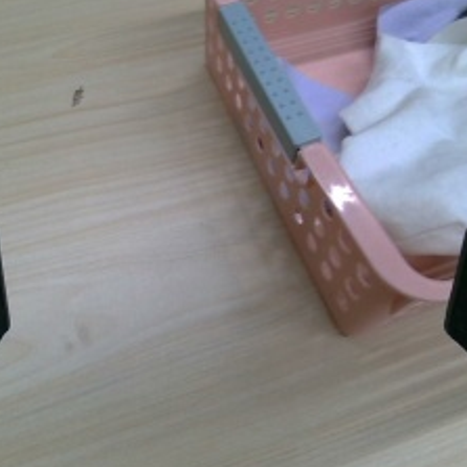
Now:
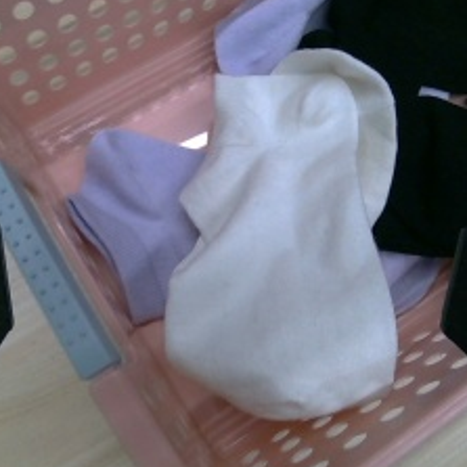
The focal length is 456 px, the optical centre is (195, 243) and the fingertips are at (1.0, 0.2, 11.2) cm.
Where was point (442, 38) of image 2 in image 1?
out of view
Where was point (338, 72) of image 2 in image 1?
out of view
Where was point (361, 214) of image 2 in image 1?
out of view
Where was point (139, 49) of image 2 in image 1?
[314, 15]
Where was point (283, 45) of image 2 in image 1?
[436, 28]
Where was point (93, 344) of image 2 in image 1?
[307, 121]
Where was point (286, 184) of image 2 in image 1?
[441, 106]
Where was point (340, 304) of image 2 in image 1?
out of view
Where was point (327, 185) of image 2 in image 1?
out of view
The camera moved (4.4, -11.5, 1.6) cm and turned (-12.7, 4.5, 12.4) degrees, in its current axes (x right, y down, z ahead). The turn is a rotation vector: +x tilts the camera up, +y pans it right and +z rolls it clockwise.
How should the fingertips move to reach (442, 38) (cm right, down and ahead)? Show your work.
Same point in image 1: out of view, so can't triangulate
Estimated depth ≈ 24.4 cm
Right of the camera ≈ 13.4 cm
Down from the camera ≈ -11.1 cm
Offset = (right, down, depth) − fingertips = (13.4, -11.1, 24.4) − (1.0, 0.2, 11.2) = (12.4, -11.3, 13.2) cm
Between the fingers? no
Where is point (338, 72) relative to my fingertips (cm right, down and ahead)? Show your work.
Same point in image 1: out of view, so can't triangulate
Estimated depth ≈ 20.5 cm
Right of the camera = (x − centre x) × depth ÷ focal length = (338 − 195) × 20.5 ÷ 456 = 6.4 cm
Down from the camera = (y − centre y) × depth ÷ focal length = (72 − 243) × 20.5 ÷ 456 = -7.7 cm
Offset = (right, down, depth) − fingertips = (6.4, -7.7, 20.5) − (1.0, 0.2, 11.2) = (5.4, -7.9, 9.3) cm
Between the fingers? no
